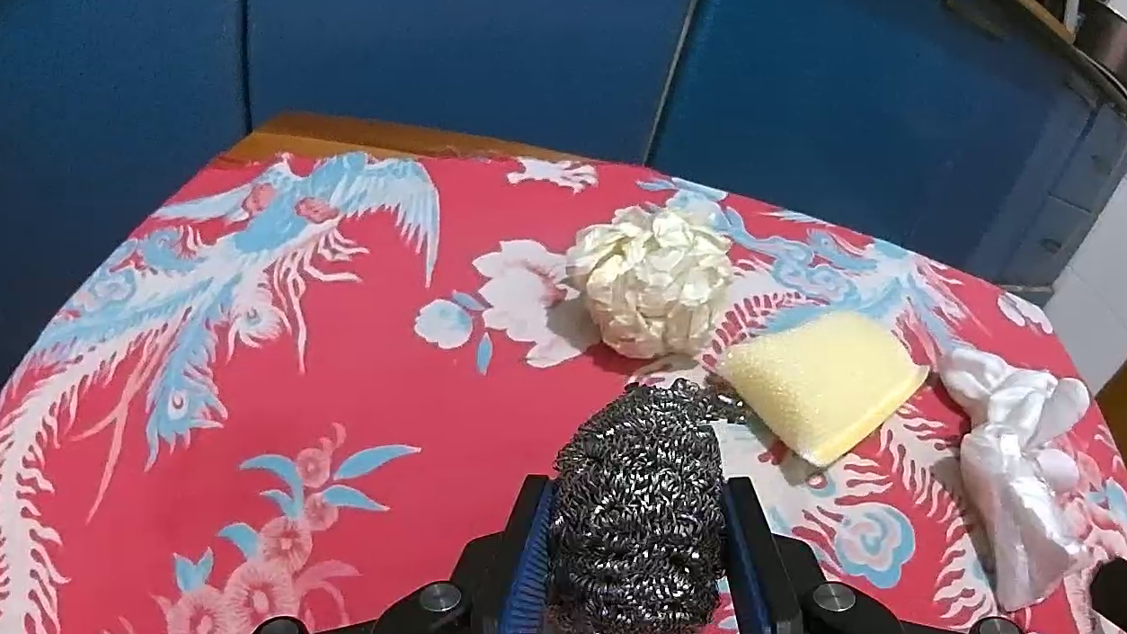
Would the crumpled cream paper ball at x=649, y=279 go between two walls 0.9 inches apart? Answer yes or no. No
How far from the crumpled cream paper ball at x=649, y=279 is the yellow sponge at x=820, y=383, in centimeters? 7.3 centimeters
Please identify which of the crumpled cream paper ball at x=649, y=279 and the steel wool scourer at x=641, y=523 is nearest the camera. The steel wool scourer
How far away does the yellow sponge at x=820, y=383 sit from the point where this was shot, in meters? 0.194 meters
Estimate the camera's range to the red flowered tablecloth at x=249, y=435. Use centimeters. 14.2 centimeters
